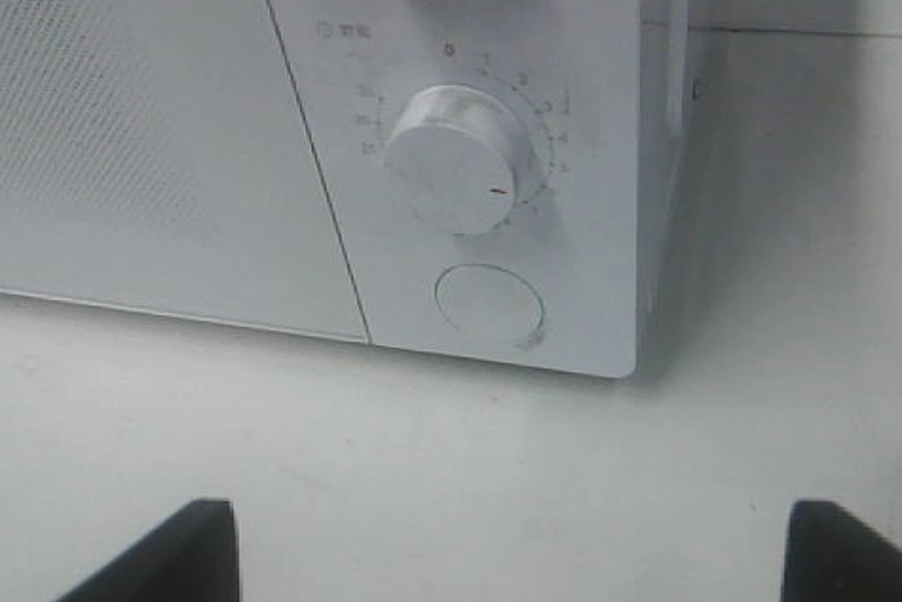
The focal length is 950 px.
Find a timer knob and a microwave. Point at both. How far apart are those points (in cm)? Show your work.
Timer knob: pixel (460, 150), depth ~ 23.8 cm
Microwave: pixel (380, 122), depth ~ 25.9 cm
Difference in the image plane ~ 2.6 cm
Depth difference = 25.9 - 23.8 = 2.1 cm
Total distance = sqrt(difference in the image plane**2 + depth difference**2) = sqrt(2.6**2 + 2.1**2) = 3.3 cm
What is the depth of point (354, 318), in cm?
32.6
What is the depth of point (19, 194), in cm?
32.3
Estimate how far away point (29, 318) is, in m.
0.380
